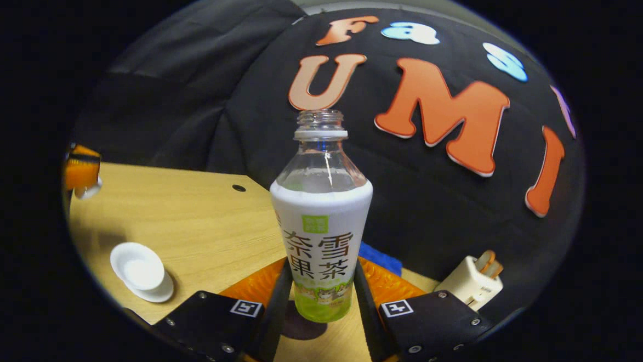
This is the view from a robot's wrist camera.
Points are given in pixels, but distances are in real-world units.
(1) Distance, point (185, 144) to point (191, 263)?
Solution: Around 69 centimetres.
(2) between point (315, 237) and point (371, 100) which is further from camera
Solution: Point (371, 100).
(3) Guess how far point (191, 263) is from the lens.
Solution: Around 20 centimetres.
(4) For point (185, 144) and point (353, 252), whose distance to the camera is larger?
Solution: Point (185, 144).
